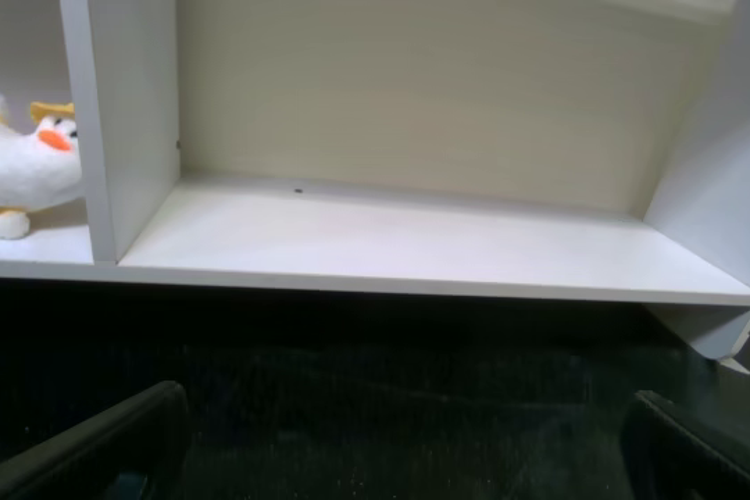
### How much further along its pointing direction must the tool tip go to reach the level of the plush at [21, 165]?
The plush at [21, 165]: 20.3 cm.

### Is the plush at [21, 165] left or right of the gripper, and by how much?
25.0 cm to the left, more or less.

